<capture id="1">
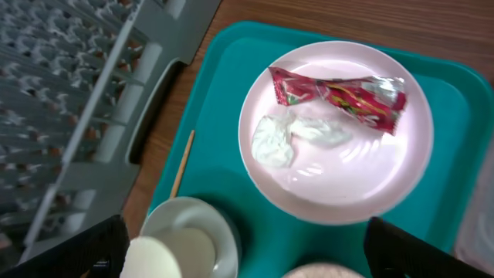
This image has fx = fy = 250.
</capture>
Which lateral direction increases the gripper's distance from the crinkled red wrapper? Left
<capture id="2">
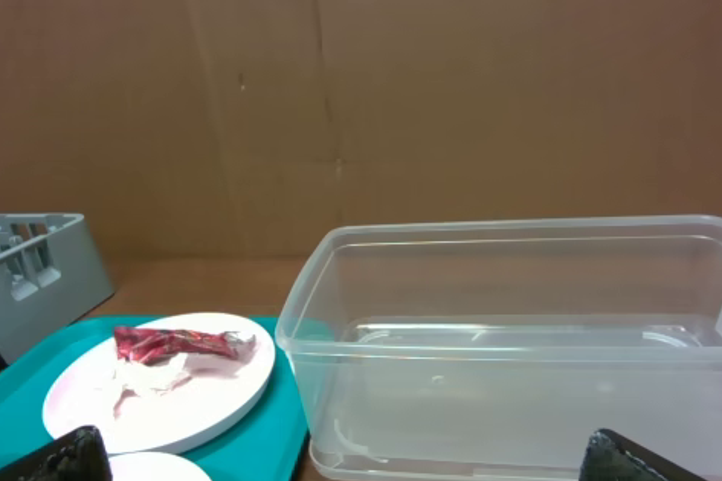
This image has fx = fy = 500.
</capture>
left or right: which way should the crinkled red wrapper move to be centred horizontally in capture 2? Right
